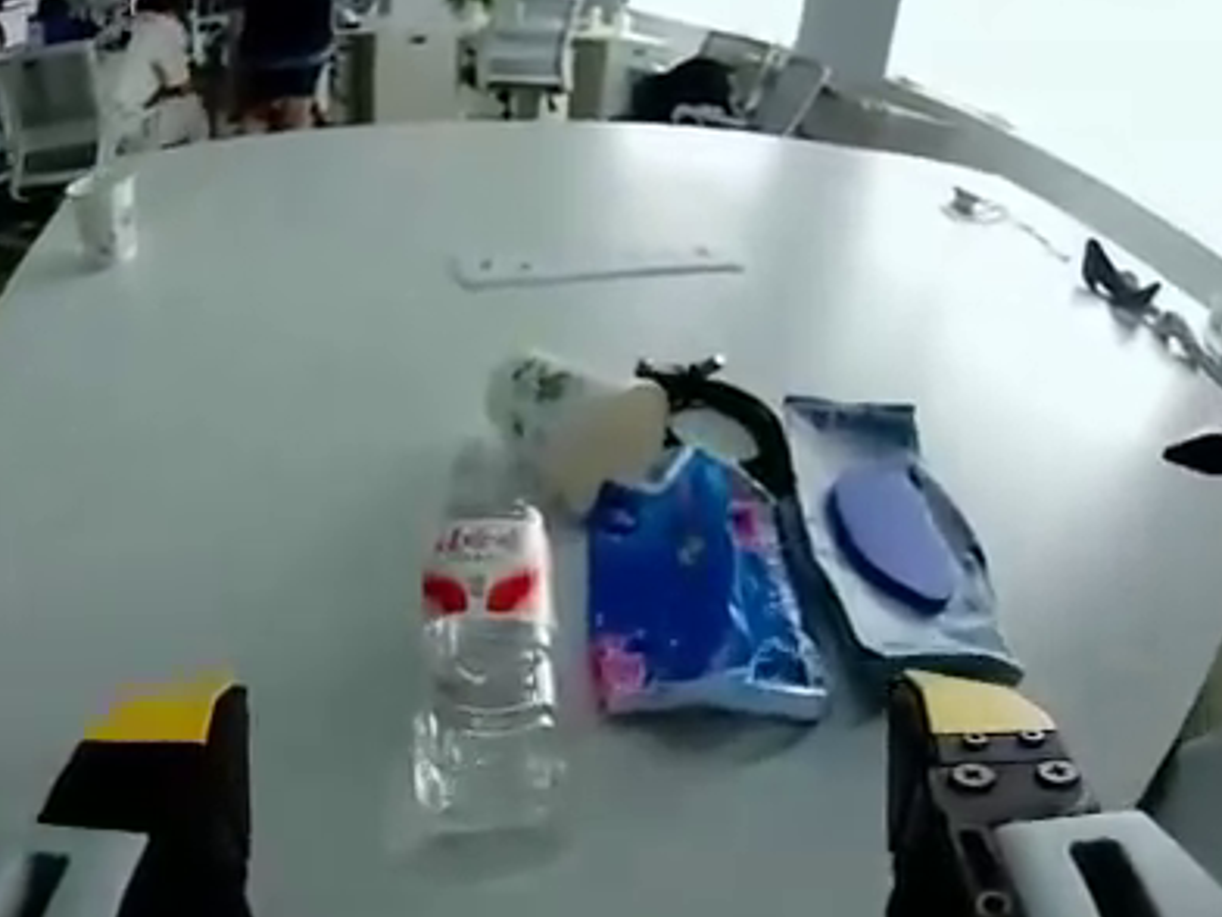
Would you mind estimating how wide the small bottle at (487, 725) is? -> Probably around 4.5 cm.
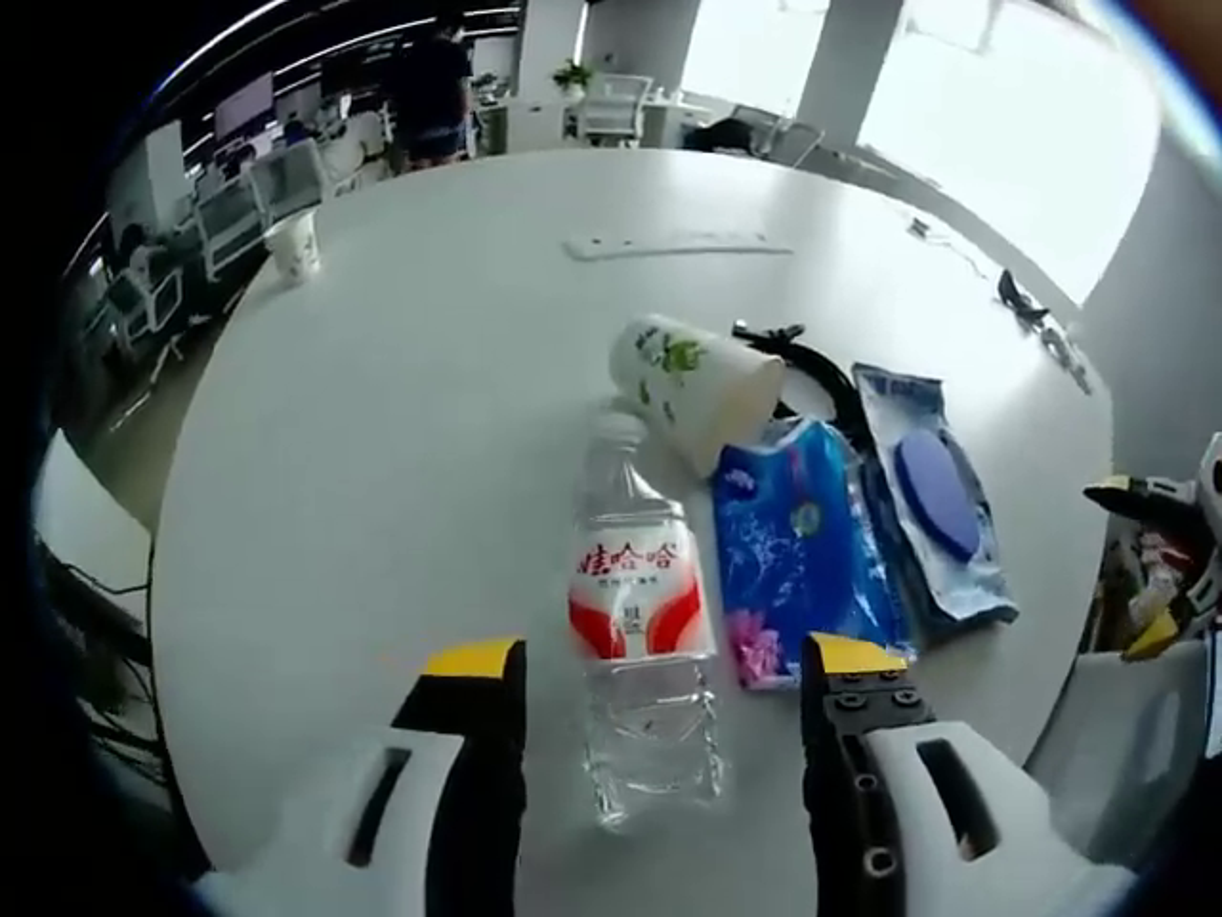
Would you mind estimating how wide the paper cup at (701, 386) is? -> Probably around 5.8 cm.
